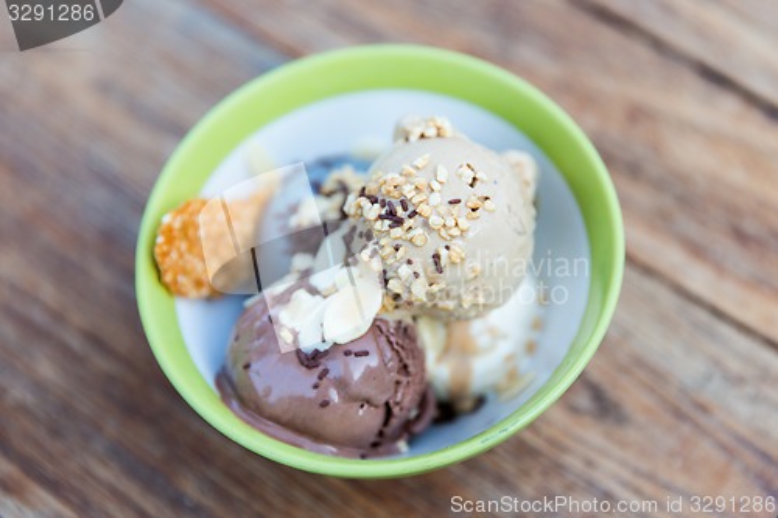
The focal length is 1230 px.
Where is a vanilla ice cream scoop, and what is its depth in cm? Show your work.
Location: (447, 221)
Opposite edges: (416, 117), (475, 316)
Apparent size = √((475 − 416)² + (316 − 117)²) = 208 px
Physical size ≈ 5.5 cm
Depth = focal length × physical size / apparent size = 1230 × 5.5 / 208 = 32.5 cm
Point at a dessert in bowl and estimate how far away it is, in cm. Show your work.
Location: (408, 269)
Opposite edges: (161, 358), (604, 171)
Apparent size = √((604 − 161)² + (358 − 171)²) = 481 px
Physical size ≈ 13.4 cm
Depth = focal length × physical size / apparent size = 1230 × 13.4 / 481 = 34.3 cm
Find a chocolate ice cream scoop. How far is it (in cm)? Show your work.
Location: (329, 388)
Opposite edges: (221, 372), (433, 402)
Apparent size = √((433 − 221)² + (402 − 372)²) = 214 px
Physical size ≈ 5.8 cm
Depth = focal length × physical size / apparent size = 1230 × 5.8 / 214 = 33.3 cm
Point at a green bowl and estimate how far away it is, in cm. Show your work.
Location: (364, 78)
Opposite edges: (136, 279), (607, 171)
Apparent size = √((607 − 136)² + (279 − 171)²) = 483 px
Physical size ≈ 13.8 cm
Depth = focal length × physical size / apparent size = 1230 × 13.8 / 483 = 35.1 cm
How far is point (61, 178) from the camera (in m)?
0.399
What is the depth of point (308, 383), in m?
0.327
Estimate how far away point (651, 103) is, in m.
0.403
